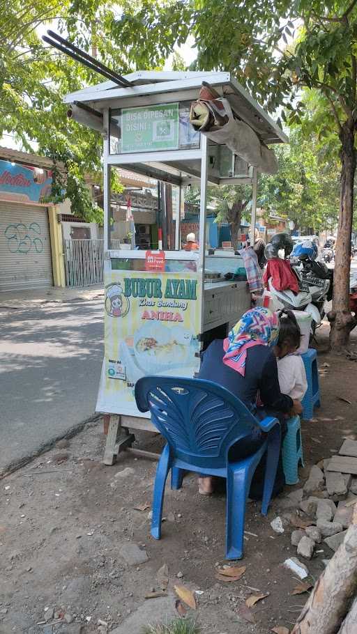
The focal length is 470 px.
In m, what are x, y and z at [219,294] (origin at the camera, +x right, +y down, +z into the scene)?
(0.33, -0.18, 3.76)

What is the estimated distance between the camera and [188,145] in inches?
130

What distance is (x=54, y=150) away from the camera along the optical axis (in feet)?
36.7

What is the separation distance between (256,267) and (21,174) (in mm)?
11584

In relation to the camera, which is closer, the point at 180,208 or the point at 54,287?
the point at 180,208

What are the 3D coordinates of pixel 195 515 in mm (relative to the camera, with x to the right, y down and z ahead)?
(106, 1240, 2924)

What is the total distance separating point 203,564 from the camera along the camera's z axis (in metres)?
2.48

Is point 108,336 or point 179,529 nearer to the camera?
point 179,529

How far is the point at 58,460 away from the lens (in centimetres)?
370

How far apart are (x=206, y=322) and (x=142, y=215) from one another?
47.9ft

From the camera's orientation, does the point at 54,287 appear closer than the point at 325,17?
No

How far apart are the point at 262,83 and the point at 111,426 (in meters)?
4.66

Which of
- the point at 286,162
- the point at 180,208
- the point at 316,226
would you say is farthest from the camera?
the point at 316,226

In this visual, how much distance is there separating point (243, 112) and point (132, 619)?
3.46 meters

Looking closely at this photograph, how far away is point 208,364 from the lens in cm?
283

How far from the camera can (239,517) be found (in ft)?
8.14

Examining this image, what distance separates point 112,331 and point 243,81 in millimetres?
4222

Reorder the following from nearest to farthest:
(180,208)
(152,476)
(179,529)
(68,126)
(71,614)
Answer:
(71,614)
(179,529)
(152,476)
(180,208)
(68,126)

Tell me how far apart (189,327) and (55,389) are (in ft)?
8.62

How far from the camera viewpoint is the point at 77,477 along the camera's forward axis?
3.41 metres

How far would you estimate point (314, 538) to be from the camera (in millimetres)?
2605

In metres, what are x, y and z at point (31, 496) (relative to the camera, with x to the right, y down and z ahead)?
(-0.99, 1.21, 3.17)

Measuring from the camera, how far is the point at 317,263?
7.39 metres
